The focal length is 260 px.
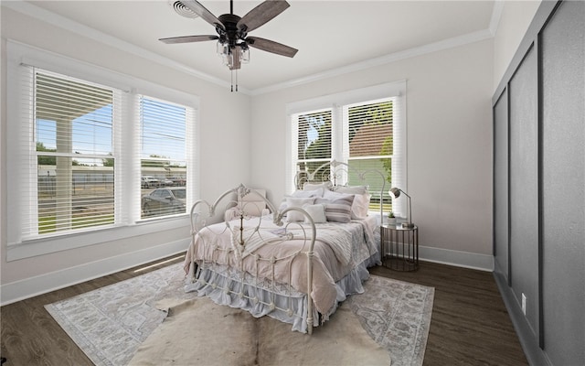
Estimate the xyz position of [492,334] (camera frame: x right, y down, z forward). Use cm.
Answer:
(157, 119, 204)

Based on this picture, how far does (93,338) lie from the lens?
2.03 meters

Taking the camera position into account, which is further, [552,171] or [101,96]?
[101,96]

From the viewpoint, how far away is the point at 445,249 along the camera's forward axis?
366 centimetres

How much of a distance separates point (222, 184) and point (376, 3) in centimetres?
374

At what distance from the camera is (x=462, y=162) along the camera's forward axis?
139 inches

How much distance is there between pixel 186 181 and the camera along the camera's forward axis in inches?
175

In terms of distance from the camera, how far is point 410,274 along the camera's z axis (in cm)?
326

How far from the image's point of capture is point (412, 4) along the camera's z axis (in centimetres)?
279

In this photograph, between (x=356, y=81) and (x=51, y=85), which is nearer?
(x=51, y=85)

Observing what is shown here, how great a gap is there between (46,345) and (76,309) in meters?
0.56

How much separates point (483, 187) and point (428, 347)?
7.94 ft

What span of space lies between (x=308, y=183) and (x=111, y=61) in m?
3.32

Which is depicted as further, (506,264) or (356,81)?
(356,81)

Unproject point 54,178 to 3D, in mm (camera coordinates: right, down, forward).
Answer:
(-2759, -48, 2996)

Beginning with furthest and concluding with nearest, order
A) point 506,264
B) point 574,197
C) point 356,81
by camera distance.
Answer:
point 356,81, point 506,264, point 574,197

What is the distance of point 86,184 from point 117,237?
2.62 feet

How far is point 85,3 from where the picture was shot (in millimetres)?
2742

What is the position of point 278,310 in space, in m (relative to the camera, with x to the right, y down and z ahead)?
(-0.13, 1.15, 2.33)

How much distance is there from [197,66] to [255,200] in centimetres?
258

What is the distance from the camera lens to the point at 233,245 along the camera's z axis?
251 centimetres

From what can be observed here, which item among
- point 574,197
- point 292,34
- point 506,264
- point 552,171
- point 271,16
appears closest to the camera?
point 574,197

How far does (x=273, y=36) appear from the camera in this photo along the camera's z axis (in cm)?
338
